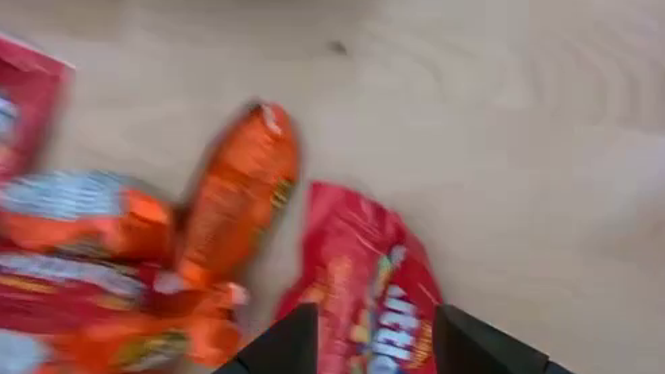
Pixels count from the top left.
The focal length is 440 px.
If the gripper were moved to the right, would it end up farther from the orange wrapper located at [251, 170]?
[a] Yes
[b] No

[a] Yes

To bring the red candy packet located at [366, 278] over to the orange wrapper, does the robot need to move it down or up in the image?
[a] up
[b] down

[a] up

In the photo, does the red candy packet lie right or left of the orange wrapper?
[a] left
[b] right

[b] right

